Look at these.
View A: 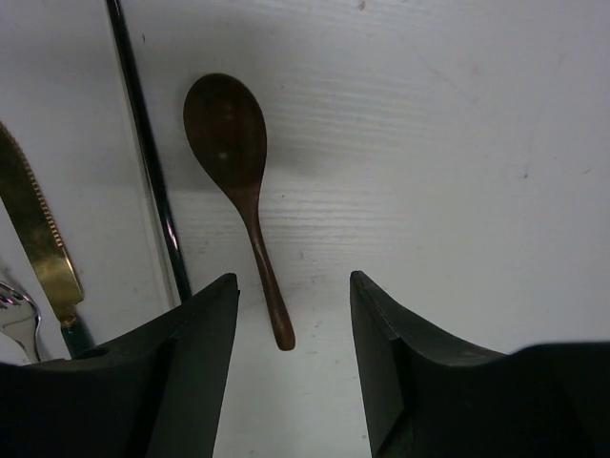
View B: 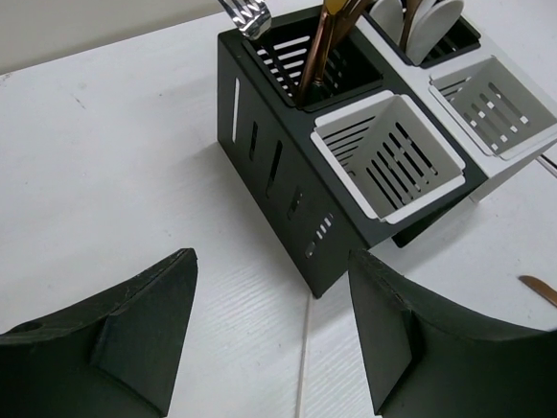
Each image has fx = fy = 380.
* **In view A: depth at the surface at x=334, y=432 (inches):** 11.6
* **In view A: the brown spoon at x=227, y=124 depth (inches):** 6.0
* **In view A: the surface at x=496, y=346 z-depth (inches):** 10.7
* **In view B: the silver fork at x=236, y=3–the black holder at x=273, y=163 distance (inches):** 4.5
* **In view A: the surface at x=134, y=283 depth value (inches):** 7.8
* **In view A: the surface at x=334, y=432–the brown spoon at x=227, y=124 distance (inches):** 10.0
